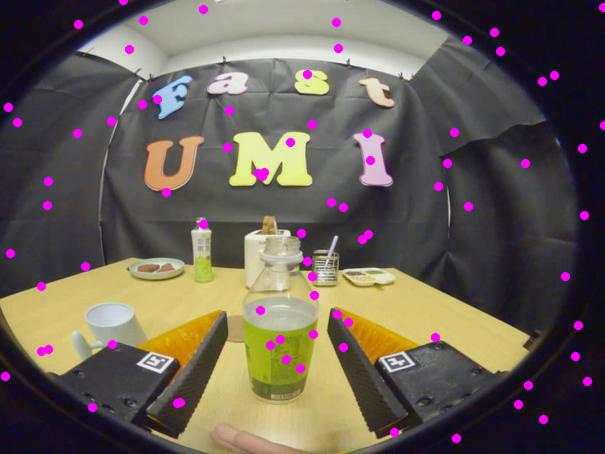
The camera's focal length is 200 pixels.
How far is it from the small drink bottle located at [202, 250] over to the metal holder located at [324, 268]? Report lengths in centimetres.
Approximately 35.1 cm
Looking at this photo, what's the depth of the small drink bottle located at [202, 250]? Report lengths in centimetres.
Approximately 52.3 cm
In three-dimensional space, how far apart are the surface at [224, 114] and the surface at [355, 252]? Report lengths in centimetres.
Approximately 94.8 cm
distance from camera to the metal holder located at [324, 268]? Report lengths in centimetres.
Approximately 54.5 cm
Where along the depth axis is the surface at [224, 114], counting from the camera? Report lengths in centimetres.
Approximately 78.9 cm
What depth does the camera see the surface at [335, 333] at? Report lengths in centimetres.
Approximately 12.7 cm
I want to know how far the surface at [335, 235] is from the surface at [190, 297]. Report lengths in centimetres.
Approximately 58.5 cm
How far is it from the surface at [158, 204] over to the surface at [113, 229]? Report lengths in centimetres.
Approximately 33.0 cm
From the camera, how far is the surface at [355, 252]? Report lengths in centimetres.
Approximately 81.3 cm
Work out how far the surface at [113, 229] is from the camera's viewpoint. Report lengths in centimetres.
Approximately 67.2 cm
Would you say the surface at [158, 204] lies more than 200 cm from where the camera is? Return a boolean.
False
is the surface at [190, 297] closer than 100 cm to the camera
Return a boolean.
True
